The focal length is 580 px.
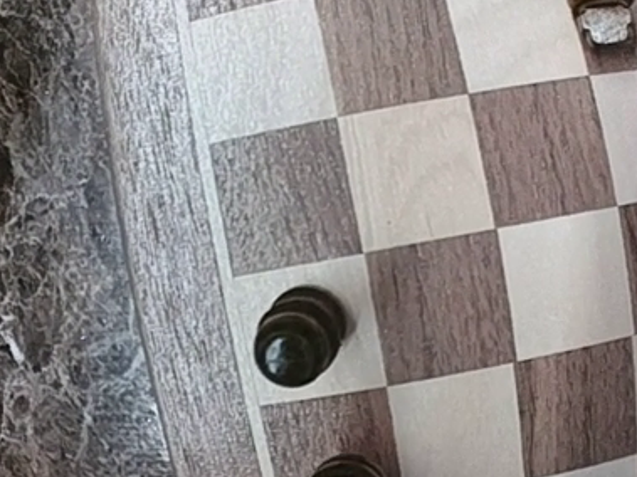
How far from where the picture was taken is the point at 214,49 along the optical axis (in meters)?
0.128

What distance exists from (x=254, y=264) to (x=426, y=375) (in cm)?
4.6

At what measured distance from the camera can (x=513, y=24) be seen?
0.121 meters

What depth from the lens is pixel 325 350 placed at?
0.092m

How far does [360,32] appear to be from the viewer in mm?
125

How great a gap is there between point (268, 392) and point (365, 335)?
0.086ft

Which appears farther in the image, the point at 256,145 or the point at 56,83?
the point at 56,83

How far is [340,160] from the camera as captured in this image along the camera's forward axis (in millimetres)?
126

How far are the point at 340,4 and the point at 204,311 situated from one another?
3.04 inches

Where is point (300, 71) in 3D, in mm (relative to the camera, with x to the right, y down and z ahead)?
(-4, -38, 126)

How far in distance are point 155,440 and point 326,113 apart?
0.105 m

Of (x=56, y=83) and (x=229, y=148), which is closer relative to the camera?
(x=229, y=148)

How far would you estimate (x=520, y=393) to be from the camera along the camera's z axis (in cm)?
12.3

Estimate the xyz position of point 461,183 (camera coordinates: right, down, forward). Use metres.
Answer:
(0.031, -0.012, 0.123)

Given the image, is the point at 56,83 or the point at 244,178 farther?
the point at 56,83

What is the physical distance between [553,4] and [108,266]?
13.6 cm

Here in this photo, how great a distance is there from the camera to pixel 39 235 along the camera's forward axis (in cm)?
15.9

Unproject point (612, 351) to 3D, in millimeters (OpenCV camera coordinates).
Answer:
(69, 26, 121)

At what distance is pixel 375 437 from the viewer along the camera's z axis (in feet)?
0.415

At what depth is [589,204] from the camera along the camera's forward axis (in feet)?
0.396
